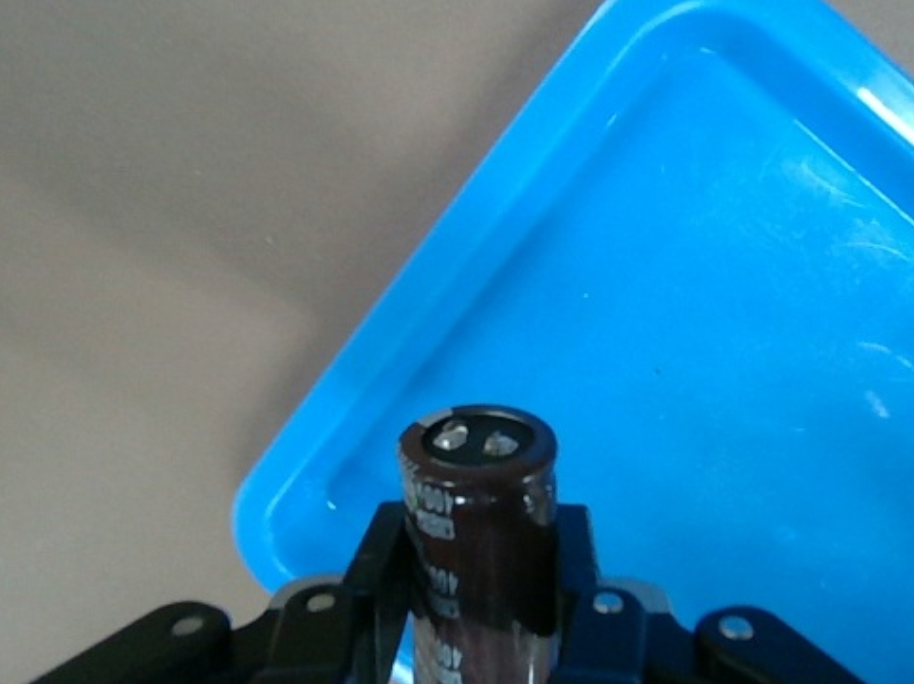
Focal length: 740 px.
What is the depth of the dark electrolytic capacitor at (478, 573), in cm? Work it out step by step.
Actual size ≈ 2.6 cm
Opposite edges: (415, 575), (554, 571)
Size in the image = √((554 − 415)² + (575 − 571)²) = 139 px
Depth = focal length × actual size ÷ size in the image = 740 × 2.6 ÷ 139 = 13.8 cm
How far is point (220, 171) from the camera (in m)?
0.246
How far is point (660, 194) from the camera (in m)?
0.229
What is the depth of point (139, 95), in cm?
24.1
